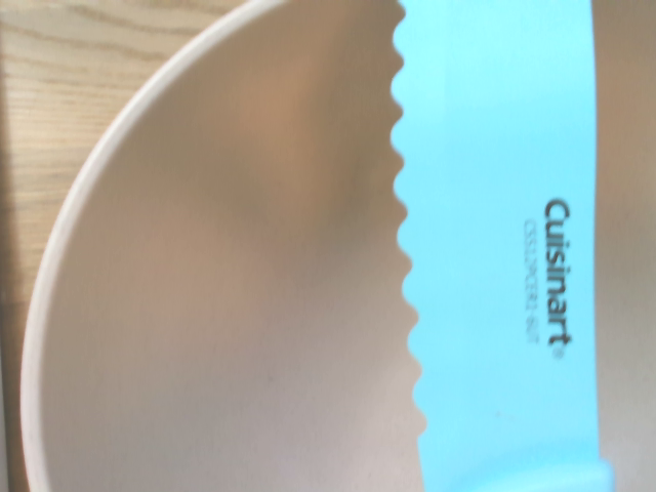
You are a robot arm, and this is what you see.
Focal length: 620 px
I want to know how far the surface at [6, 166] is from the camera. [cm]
21.4 cm.
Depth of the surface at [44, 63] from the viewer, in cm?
21.7 cm.
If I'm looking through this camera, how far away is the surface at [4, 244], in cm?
21.3 cm.
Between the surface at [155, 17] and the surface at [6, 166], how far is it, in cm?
7.2 cm.
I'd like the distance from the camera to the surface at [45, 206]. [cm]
21.5 cm.
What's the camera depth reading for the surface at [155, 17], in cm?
22.1 cm.
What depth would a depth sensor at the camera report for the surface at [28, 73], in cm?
21.6 cm.
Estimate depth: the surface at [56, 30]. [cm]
21.7 cm.
